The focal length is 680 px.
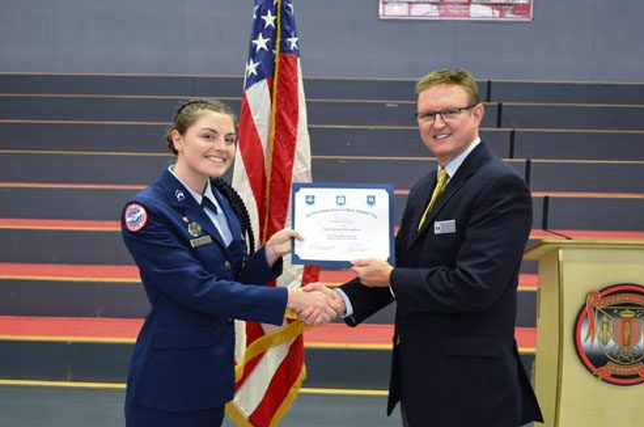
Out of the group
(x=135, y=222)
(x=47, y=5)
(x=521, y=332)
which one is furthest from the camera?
(x=47, y=5)

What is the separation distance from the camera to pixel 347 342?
3366 mm

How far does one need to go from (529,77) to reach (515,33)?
0.45 meters

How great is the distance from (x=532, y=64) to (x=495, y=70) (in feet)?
1.16

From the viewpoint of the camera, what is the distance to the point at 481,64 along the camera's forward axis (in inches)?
259

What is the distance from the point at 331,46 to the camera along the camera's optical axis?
6.59m

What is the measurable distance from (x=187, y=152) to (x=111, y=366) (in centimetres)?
206

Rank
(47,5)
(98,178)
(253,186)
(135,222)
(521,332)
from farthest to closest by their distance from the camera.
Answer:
1. (47,5)
2. (98,178)
3. (521,332)
4. (253,186)
5. (135,222)

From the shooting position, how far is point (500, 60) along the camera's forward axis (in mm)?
6570

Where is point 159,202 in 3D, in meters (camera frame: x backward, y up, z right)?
(-1.51, 0.02, -0.36)

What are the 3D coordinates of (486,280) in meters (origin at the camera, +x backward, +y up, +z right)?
(-1.41, -0.14, 0.34)

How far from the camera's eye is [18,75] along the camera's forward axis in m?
6.13

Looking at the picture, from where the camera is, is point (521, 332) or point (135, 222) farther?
point (521, 332)

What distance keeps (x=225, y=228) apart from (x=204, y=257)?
15 cm

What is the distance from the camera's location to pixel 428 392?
1480 millimetres

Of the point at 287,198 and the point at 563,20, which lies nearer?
the point at 287,198

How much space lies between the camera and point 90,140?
518 centimetres

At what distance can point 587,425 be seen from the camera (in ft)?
7.25

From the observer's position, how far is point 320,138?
5.07 meters

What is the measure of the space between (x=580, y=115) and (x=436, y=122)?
454 cm

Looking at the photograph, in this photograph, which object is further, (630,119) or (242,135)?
(630,119)

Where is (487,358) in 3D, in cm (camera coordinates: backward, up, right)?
(-146, -31, 35)

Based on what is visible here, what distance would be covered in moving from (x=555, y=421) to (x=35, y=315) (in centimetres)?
278
